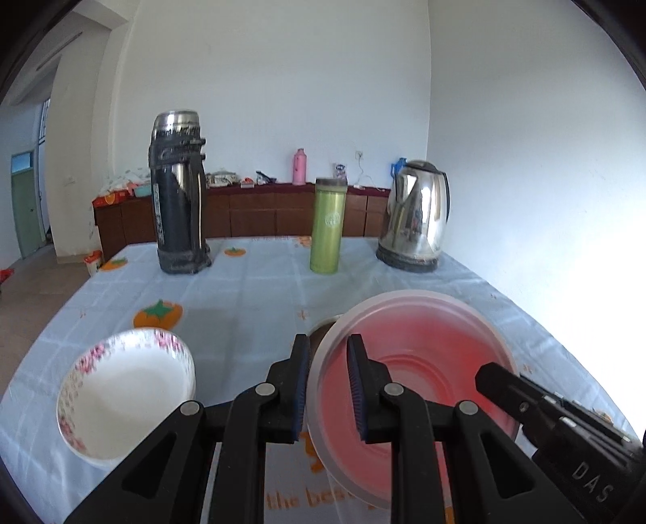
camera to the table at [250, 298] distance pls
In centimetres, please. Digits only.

39.6

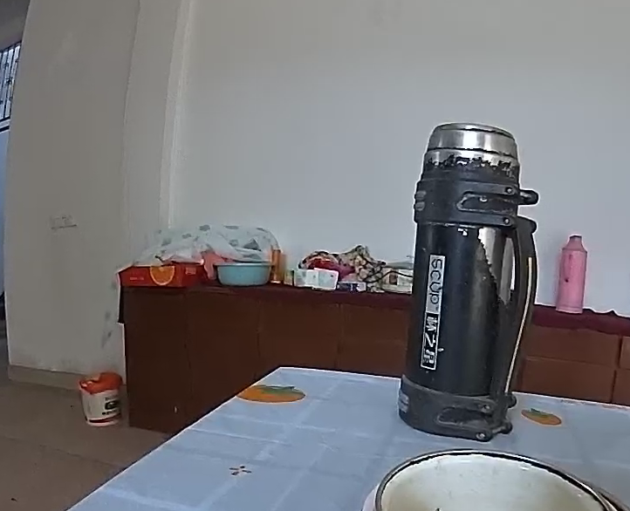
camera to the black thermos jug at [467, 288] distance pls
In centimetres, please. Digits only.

52.5

